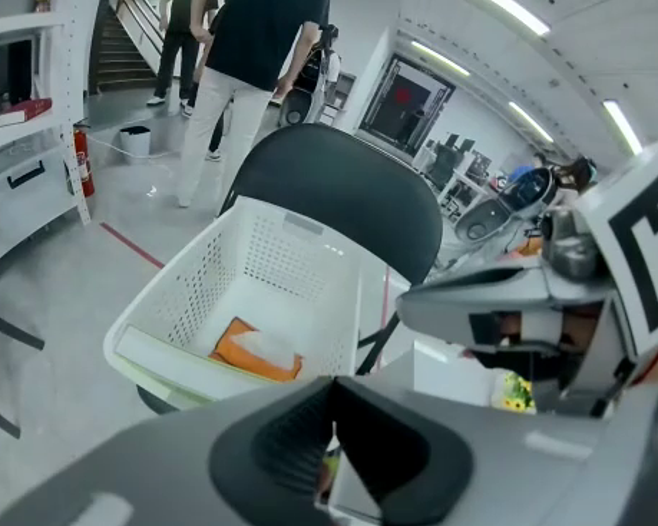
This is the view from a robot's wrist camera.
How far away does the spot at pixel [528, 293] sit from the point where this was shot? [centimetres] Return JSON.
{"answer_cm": 8.7}
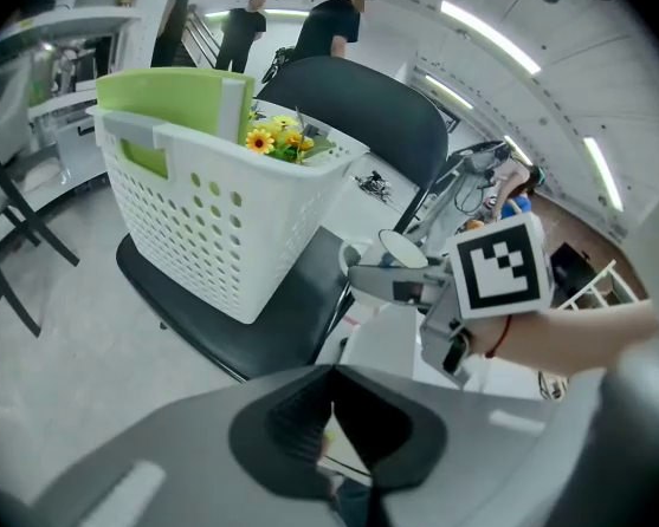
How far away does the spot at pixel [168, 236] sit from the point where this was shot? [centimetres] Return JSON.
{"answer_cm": 12.8}
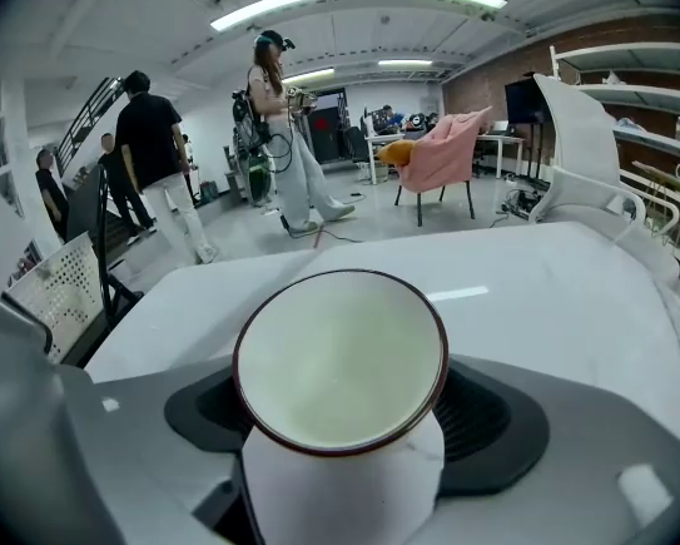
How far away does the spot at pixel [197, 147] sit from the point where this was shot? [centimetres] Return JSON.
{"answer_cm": 315.8}
